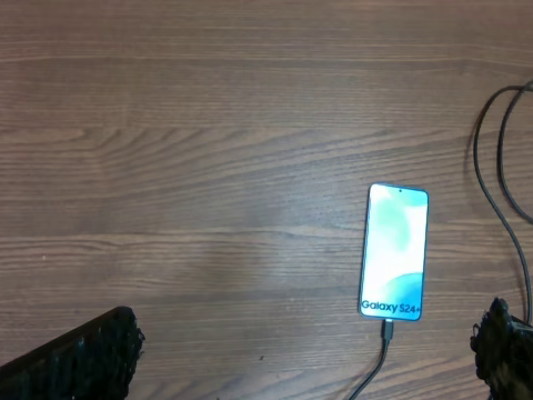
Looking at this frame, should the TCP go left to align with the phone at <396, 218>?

no

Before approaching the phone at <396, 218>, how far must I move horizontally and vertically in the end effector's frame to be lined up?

right: 100 mm; down: 141 mm

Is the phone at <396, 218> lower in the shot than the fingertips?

no

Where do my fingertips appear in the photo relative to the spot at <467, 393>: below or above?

above

